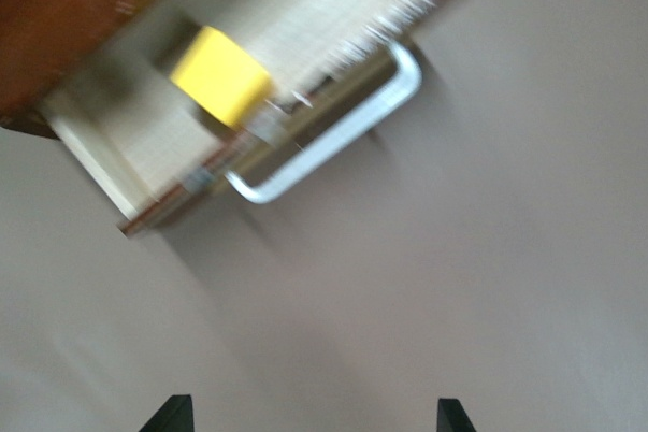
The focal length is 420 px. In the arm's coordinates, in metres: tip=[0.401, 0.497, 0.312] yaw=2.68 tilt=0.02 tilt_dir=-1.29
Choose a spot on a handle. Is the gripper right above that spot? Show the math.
Handle: at (402, 86)
Where the gripper would land: (339, 281)
Error right in the image ≈ 0.052 m
Error up in the image ≈ 0.169 m
Image right, in the arm's axes = (cos(yaw), sin(yaw)) = (cos(2.68), sin(2.68)) = (-0.895, 0.445)
Image up, in the arm's axes = (-sin(yaw), cos(yaw)) = (-0.445, -0.895)
Move = error right × image right + error up × image up = 0.052 × (-0.895, 0.445) + 0.169 × (-0.445, -0.895) = (-0.122, -0.128) m
Target = tip + move = (0.401, 0.497) + (-0.122, -0.128) = (0.279, 0.369) m
Length of the move = √((-0.122)² + (-0.128)²) = 0.177 m
Lined up (within 0.02 m)? 0.177 ≥ 0.02, so no
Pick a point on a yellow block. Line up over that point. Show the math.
Yellow block: at (228, 83)
Where the gripper would land: (339, 281)
Error right in the image ≈ -0.072 m
Error up in the image ≈ 0.171 m
Image right, in the arm's axes = (cos(yaw), sin(yaw)) = (cos(2.68), sin(2.68)) = (-0.895, 0.445)
Image up, in the arm's axes = (-sin(yaw), cos(yaw)) = (-0.445, -0.895)
Move = error right × image right + error up × image up = -0.072 × (-0.895, 0.445) + 0.171 × (-0.445, -0.895) = (-0.012, -0.185) m
Target = tip + move = (0.401, 0.497) + (-0.012, -0.185) = (0.389, 0.312) m
Length of the move = √((-0.012)² + (-0.185)²) = 0.185 m
Already lined up (within 0.02 m)? 0.185 ≥ 0.02, so no
